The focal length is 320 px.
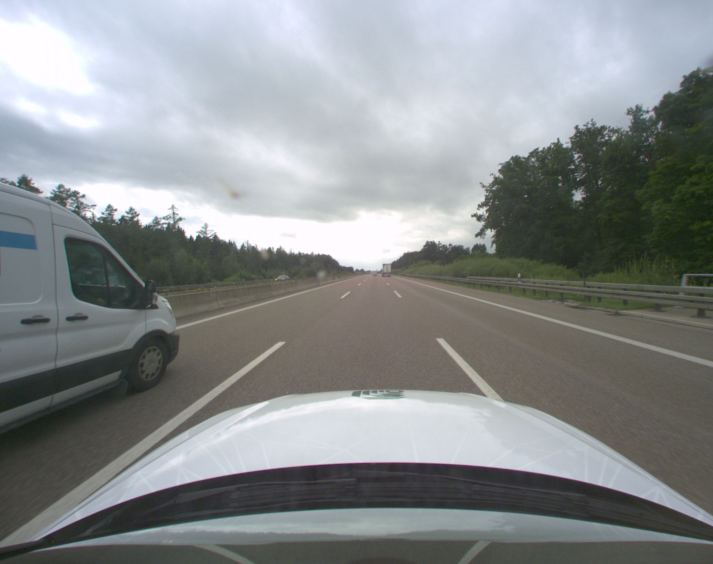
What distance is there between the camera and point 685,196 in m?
25.3

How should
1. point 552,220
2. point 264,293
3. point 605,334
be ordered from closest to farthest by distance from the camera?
point 605,334 < point 264,293 < point 552,220

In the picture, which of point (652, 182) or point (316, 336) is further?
point (652, 182)

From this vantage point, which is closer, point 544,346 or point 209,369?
point 209,369

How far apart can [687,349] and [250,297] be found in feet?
55.2

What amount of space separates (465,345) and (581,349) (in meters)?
2.12

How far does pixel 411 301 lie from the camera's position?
15.8 meters

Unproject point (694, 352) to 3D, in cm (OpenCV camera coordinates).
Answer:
(608, 126, 548)

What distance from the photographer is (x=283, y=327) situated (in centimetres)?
927

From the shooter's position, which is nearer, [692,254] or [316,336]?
[316,336]

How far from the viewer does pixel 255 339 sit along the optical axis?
24.9ft

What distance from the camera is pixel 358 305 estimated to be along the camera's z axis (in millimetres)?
14620

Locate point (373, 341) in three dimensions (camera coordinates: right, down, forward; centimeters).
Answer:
(38, 128, 703)

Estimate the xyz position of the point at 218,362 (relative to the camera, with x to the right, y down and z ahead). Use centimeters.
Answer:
(-238, 137, 570)

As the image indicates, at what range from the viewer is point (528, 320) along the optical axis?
933cm

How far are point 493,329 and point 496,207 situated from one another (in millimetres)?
48623

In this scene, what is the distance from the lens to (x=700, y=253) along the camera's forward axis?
2704 cm

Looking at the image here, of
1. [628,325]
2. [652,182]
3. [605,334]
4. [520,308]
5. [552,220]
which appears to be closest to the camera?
[605,334]

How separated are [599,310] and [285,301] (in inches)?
562

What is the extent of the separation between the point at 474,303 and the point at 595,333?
710 centimetres

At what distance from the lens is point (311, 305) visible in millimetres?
14936

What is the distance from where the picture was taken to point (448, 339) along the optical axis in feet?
22.8

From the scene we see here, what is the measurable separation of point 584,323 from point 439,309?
4946 mm
